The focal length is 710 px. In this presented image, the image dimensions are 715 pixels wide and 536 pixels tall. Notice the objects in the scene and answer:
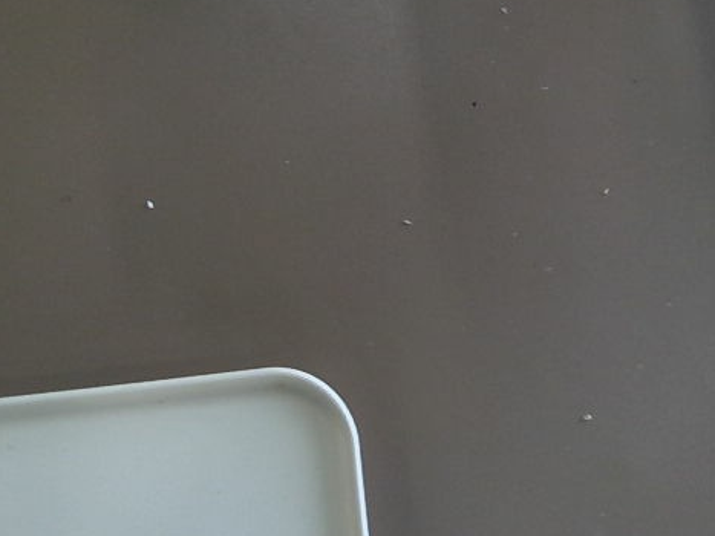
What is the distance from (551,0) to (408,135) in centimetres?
8.7

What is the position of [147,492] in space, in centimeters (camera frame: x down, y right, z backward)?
(9.6, -8.9, -30.3)

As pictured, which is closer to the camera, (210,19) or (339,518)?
(339,518)

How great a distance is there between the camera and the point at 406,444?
0.987ft

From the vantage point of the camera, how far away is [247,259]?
1.018ft

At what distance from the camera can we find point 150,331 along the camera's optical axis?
1.018 ft

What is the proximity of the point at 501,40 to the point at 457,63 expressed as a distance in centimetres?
2.2

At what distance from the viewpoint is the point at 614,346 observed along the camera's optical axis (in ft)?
0.982

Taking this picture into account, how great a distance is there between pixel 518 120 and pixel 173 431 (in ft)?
0.658

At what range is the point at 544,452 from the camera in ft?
0.977

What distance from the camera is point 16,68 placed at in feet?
1.057

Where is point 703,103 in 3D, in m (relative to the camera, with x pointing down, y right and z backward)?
(-0.071, 0.149, -0.305)

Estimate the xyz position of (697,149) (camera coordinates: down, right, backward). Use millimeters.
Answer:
(-51, 146, -303)

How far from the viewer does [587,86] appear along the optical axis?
30.8 cm

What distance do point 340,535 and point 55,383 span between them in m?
0.140

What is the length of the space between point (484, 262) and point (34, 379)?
20.3 cm

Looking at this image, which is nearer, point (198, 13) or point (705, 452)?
point (705, 452)

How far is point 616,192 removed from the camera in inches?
11.96

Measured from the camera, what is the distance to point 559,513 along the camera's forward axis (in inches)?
11.64

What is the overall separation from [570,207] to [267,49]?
15.1cm
